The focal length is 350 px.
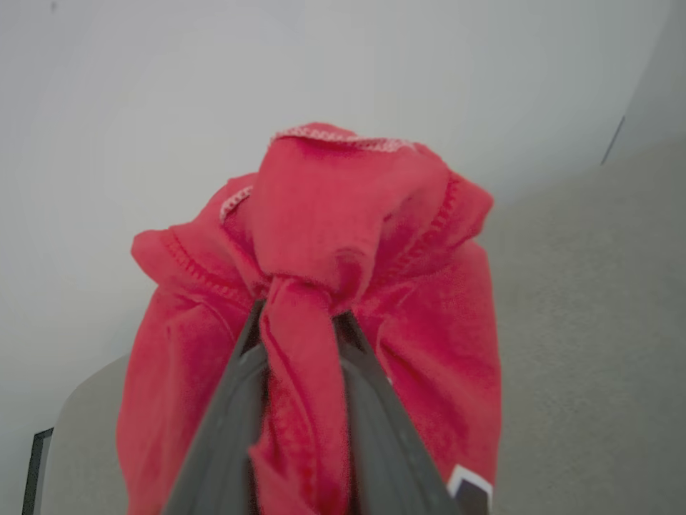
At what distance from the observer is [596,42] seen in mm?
514

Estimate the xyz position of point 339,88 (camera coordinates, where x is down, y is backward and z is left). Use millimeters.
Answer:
(-201, -411, 4)

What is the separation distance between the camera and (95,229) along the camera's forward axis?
415 mm

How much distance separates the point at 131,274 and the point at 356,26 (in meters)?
0.44

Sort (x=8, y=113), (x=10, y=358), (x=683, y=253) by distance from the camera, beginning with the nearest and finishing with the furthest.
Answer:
1. (x=8, y=113)
2. (x=683, y=253)
3. (x=10, y=358)

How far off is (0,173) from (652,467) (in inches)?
25.84

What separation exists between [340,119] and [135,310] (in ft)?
1.41

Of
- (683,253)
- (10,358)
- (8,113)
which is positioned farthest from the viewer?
(10,358)

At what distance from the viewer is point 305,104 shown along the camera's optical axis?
1.340 ft

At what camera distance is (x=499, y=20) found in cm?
43.1

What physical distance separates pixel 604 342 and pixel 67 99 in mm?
565

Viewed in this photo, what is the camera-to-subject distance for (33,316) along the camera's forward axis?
47.1 cm

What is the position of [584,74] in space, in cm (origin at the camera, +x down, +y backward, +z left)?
(-27.9, -54.8, -36.6)

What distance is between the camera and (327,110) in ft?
1.39

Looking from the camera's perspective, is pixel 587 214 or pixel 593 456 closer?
pixel 593 456

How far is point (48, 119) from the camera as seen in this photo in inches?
12.26

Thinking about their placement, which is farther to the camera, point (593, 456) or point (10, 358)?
point (10, 358)

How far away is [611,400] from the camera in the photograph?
1.039 feet

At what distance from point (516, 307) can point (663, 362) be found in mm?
124

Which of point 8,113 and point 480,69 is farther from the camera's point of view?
point 480,69

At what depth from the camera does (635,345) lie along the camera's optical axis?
0.34 m

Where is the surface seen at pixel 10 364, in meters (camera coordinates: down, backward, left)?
(0.176, -0.505, 0.538)

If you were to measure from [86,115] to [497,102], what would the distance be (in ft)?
1.74
